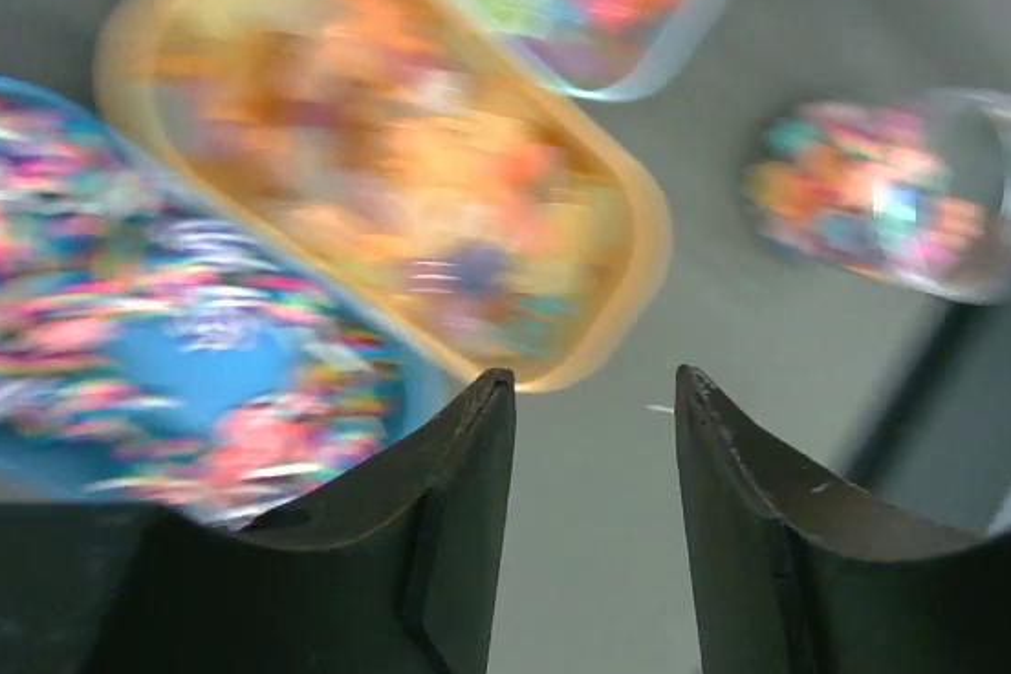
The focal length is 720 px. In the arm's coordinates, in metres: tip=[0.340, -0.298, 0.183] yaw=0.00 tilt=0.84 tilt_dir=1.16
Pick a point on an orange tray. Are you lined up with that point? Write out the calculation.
Orange tray: at (471, 209)
Spot straight below the gripper: (445, 301)
Gap right in the picture ≈ 0.011 m
Gap up in the picture ≈ 0.036 m
Picture right, in the arm's axes = (cos(yaw), sin(yaw)) = (cos(0.00), sin(0.00)) = (1.000, 0.000)
Picture up, in the arm's axes = (-sin(yaw), cos(yaw)) = (0.000, 1.000)
Move = gap right × picture right + gap up × picture up = 0.011 × (1.000, 0.000) + 0.036 × (0.000, 1.000) = (0.011, 0.036) m
New position = tip + move = (0.340, -0.298) + (0.011, 0.036) = (0.351, -0.262) m
Length of the move = √(0.011² + 0.036²) = 0.038 m
Lined up (within 0.02 m)? 0.038 ≥ 0.02, so no
